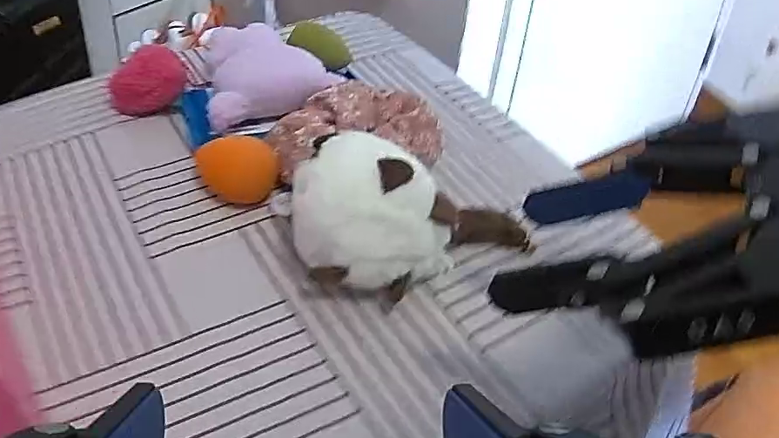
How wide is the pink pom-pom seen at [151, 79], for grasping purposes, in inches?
2.3 inches.
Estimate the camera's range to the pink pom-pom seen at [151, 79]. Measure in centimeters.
43.6 centimeters.
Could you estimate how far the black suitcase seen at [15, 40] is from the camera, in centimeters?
92.2 centimeters.
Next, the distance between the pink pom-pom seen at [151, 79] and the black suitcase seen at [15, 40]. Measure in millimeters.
631 millimeters.
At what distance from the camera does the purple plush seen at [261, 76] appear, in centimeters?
41.1 centimeters.
